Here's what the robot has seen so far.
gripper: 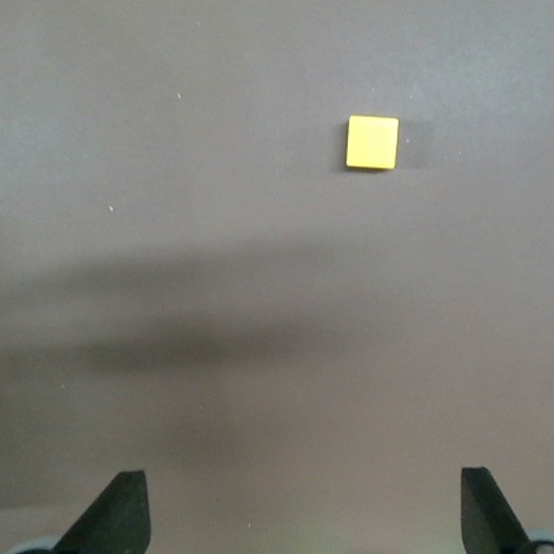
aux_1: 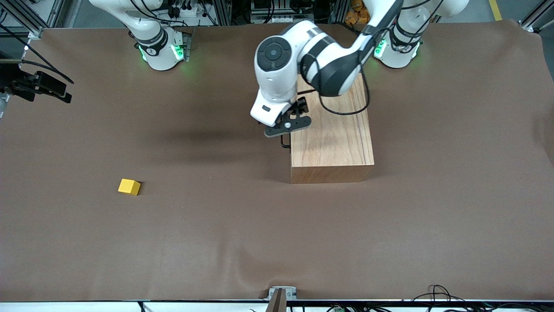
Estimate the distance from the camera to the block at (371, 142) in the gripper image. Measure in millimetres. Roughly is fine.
562
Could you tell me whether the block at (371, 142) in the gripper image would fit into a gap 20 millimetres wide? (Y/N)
N
